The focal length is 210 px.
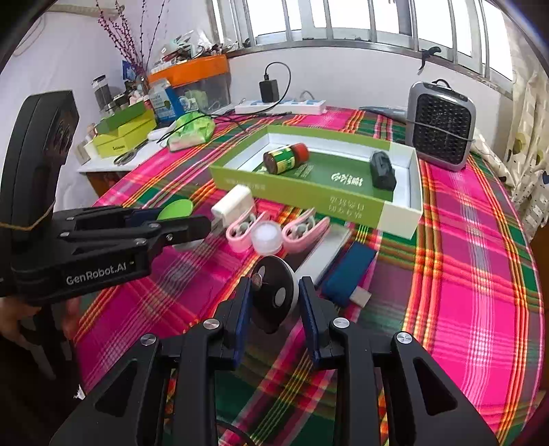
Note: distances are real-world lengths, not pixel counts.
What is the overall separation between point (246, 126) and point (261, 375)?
1.565ft

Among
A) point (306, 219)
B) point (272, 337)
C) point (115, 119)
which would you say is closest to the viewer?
point (272, 337)

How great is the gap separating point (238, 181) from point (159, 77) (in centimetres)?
66.0

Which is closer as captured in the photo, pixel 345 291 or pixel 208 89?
pixel 345 291

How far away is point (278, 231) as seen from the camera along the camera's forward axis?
17.9 cm

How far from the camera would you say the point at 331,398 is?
0.318ft

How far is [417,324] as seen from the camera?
0.118m

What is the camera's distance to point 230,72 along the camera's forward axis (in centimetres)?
62.9

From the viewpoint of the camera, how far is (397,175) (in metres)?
0.242

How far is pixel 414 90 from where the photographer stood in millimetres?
210

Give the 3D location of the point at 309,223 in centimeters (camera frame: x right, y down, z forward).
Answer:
(3.3, -0.7, 19.0)

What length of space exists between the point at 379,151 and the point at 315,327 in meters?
0.272

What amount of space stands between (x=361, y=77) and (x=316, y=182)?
0.534 metres

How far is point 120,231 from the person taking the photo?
9.6cm

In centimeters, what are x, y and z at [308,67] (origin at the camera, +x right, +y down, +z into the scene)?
(11.6, -53.5, 53.2)

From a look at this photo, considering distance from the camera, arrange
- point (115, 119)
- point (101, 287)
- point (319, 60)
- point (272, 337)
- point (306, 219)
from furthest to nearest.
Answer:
point (319, 60)
point (115, 119)
point (306, 219)
point (272, 337)
point (101, 287)

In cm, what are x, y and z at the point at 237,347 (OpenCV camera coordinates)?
(-1.3, 4.3, 6.9)

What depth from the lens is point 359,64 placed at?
0.460 meters

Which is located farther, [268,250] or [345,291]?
[268,250]

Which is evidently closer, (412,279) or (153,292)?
(412,279)

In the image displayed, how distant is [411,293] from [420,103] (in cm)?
26.8

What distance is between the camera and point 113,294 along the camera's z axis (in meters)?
0.168

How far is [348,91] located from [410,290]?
0.653 metres
